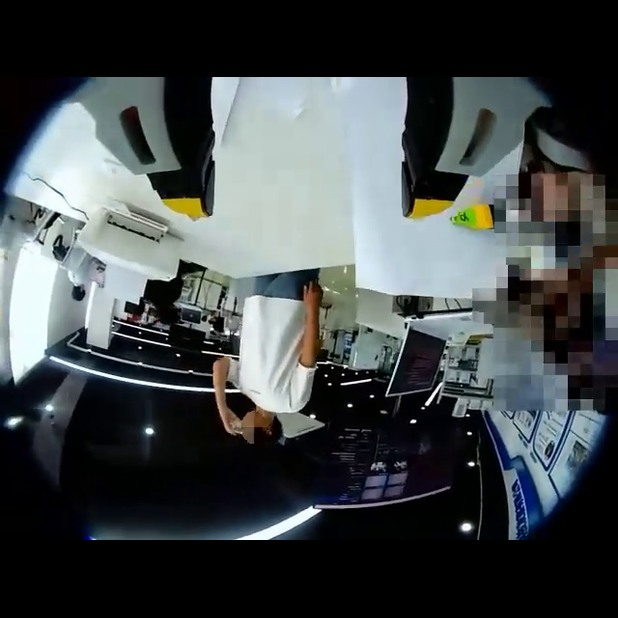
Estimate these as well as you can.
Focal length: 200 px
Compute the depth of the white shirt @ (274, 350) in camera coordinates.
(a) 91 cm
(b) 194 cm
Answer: a
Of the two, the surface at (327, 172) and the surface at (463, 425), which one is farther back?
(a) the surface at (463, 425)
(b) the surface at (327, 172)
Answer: a
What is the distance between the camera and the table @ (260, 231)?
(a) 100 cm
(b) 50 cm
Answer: b
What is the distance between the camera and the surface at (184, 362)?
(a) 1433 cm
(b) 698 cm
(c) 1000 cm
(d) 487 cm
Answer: d
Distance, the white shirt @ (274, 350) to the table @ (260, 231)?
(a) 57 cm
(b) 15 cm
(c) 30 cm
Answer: a
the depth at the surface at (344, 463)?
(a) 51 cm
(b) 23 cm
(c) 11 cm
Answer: a
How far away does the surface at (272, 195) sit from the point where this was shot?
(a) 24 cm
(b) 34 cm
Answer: b
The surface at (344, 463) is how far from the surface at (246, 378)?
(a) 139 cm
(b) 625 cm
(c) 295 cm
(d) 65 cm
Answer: d
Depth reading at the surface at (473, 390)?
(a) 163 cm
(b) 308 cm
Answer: b
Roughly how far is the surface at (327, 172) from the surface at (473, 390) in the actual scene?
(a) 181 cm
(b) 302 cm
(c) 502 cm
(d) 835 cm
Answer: c
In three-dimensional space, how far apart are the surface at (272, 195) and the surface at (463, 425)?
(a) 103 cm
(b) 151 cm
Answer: a
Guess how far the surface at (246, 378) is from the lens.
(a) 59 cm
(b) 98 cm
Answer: b
